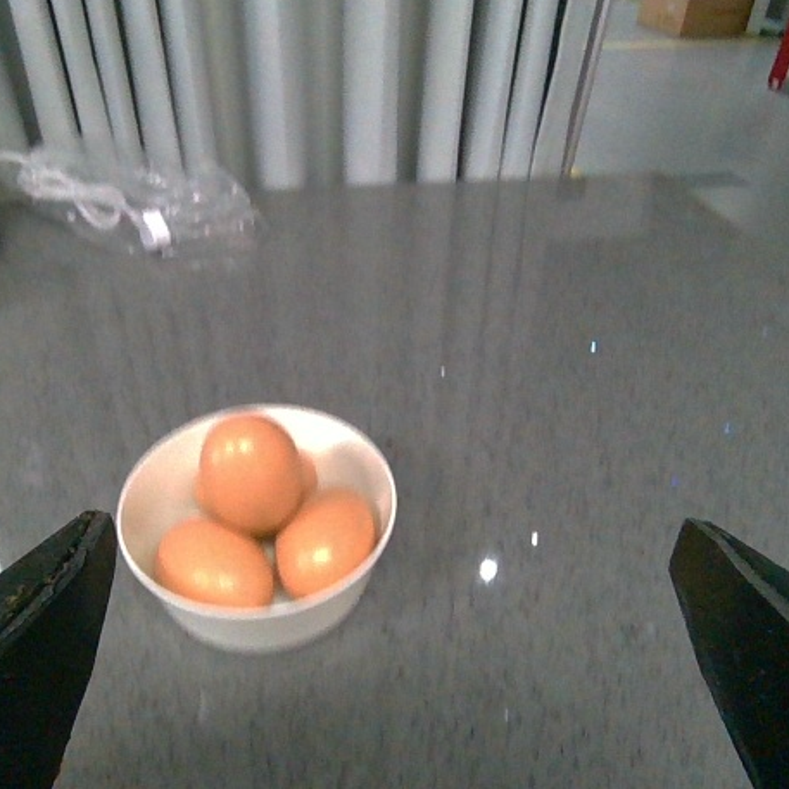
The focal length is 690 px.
The straight-line distance between the gripper tips and the round white bowl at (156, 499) is 23.3 centimetres.
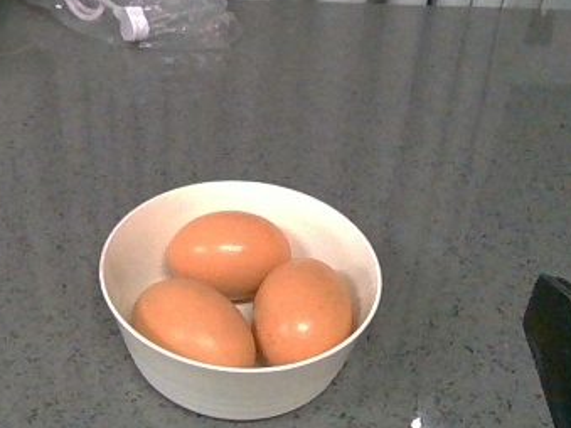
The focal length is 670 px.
The straight-line distance between the gripper tips and the round white bowl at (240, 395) is 17.5 centimetres.
